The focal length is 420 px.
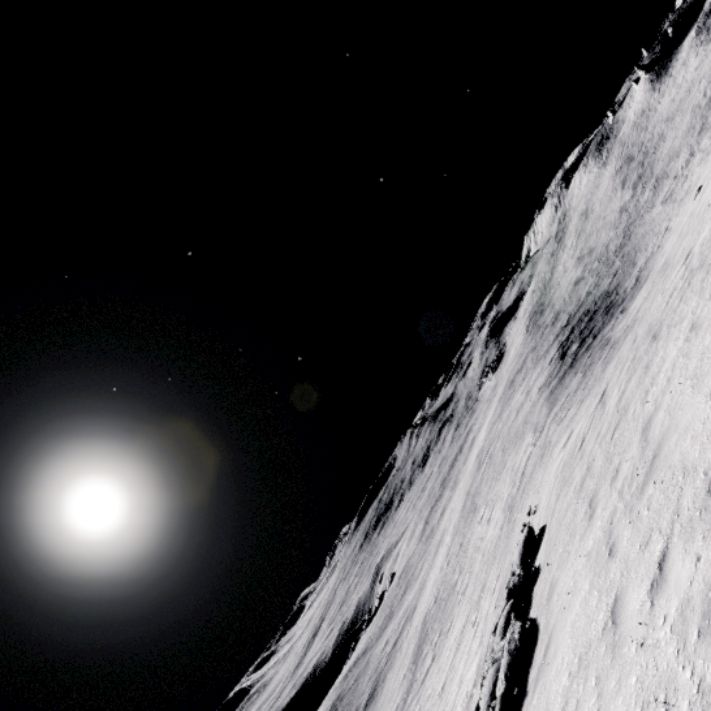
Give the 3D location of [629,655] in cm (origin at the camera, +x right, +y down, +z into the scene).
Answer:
(301, 329, 440)

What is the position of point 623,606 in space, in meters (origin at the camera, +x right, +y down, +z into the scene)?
(3.41, 3.18, 5.12)

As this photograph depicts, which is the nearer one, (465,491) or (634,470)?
(634,470)

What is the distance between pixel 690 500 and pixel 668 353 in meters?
5.38

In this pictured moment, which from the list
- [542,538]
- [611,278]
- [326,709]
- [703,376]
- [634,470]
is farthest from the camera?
[326,709]

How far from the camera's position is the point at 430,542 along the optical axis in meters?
70.2

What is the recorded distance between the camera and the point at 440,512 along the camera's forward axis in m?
78.0

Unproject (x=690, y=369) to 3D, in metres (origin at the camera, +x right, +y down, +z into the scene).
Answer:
(5.72, 0.25, 6.97)

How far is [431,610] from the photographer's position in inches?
1470

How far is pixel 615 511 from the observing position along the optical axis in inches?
285

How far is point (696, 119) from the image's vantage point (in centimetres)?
4791

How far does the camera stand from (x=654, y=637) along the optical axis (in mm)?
4104

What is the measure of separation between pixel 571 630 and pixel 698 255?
11.5 meters

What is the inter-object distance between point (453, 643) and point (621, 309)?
79.4ft

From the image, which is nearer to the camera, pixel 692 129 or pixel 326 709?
pixel 692 129

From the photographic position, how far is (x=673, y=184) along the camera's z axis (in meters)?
41.5

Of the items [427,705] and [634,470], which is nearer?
[634,470]

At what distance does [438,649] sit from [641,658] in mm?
30297

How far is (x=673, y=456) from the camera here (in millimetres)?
5818

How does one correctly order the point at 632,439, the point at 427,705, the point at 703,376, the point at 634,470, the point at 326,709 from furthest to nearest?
the point at 326,709 → the point at 427,705 → the point at 632,439 → the point at 634,470 → the point at 703,376

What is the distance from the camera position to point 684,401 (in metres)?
6.47

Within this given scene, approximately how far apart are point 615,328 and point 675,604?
24.5 m

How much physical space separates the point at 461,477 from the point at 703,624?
7519cm
